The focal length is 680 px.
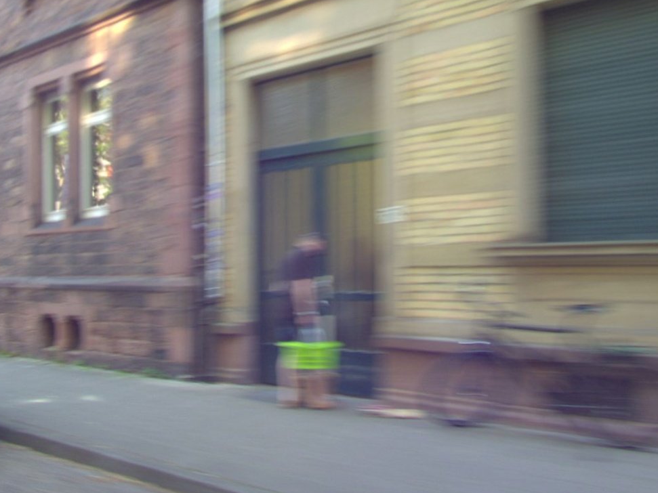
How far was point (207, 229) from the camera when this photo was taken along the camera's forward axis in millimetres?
7939

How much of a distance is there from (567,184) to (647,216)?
0.64 m

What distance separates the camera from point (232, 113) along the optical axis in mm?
7717

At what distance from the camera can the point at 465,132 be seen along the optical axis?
6174mm

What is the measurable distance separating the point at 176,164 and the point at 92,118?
2192 millimetres

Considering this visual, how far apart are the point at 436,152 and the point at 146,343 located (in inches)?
163

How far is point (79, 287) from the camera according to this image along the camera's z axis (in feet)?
29.2

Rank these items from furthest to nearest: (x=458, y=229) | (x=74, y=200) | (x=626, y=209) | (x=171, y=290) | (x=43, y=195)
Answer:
(x=43, y=195)
(x=74, y=200)
(x=171, y=290)
(x=458, y=229)
(x=626, y=209)

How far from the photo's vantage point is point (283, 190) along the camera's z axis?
28.0ft

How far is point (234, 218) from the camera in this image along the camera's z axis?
7646 millimetres

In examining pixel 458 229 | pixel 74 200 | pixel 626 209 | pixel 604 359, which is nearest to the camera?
pixel 604 359

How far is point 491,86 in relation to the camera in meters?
6.06

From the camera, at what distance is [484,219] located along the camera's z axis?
6.06 meters

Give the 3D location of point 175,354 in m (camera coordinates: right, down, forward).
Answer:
(-1.80, 1.23, 7.73)

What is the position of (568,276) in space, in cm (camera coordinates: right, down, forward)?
(187, 24, 564)

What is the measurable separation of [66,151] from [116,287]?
7.19ft

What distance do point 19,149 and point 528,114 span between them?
299 inches

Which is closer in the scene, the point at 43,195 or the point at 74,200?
the point at 74,200

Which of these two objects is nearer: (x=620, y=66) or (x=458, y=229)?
(x=620, y=66)

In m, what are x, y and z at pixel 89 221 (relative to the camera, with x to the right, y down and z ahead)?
(-3.36, -0.34, 9.12)

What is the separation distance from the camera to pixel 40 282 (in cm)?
946

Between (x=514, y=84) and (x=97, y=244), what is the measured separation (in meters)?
5.60

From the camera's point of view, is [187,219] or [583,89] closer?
[583,89]
